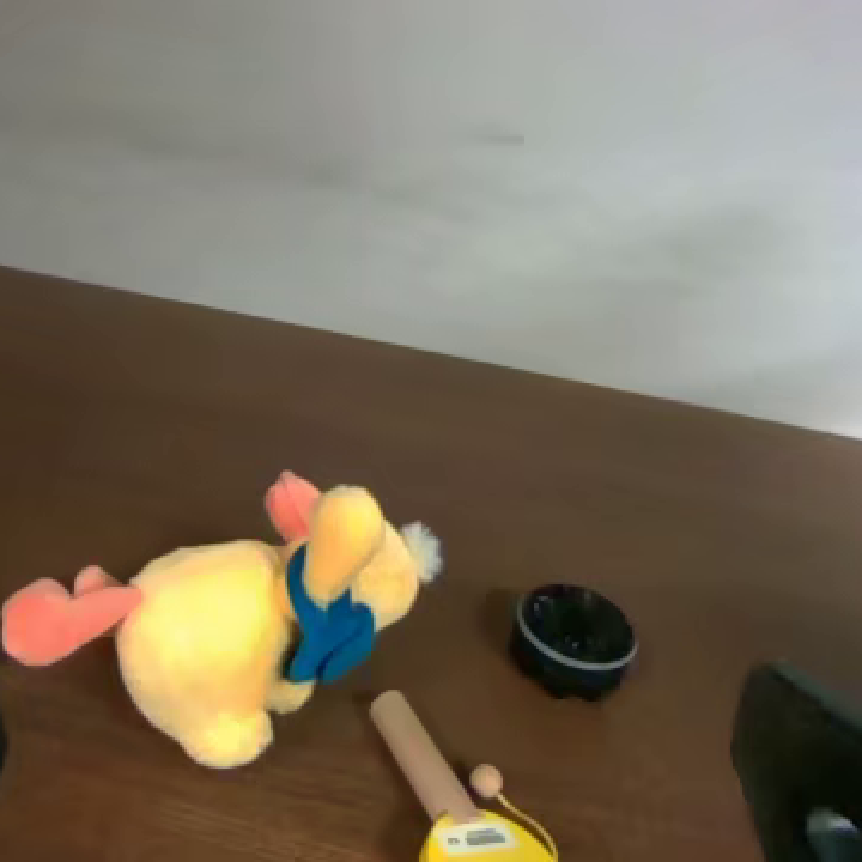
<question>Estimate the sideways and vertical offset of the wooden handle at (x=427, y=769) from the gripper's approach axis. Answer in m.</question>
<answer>right 0.019 metres, down 0.157 metres</answer>
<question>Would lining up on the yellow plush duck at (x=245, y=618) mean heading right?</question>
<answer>no</answer>
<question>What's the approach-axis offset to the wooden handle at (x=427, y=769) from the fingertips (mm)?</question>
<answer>around 124 millimetres</answer>
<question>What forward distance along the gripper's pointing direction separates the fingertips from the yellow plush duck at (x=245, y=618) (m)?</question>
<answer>around 0.140 metres</answer>
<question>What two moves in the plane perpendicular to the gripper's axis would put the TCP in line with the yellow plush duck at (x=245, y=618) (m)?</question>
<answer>left 0.044 metres, down 0.102 metres</answer>
